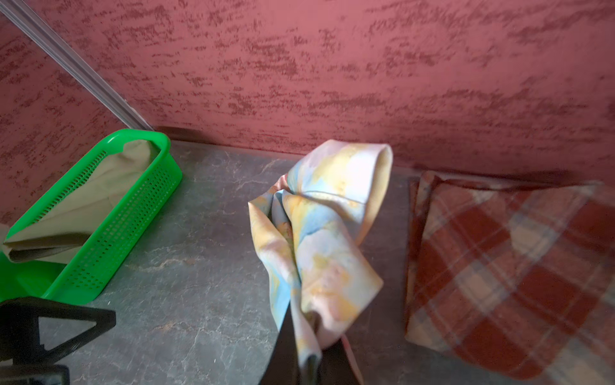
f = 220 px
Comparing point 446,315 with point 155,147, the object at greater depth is point 155,147.
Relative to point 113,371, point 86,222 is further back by 0.102 metres.
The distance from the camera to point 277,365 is 0.061 metres.
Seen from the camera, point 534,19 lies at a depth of 0.197 metres.
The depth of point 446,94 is 0.278 metres.
